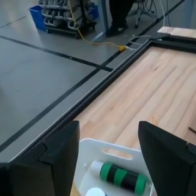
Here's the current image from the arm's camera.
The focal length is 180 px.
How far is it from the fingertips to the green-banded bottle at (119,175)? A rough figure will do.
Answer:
22 cm.
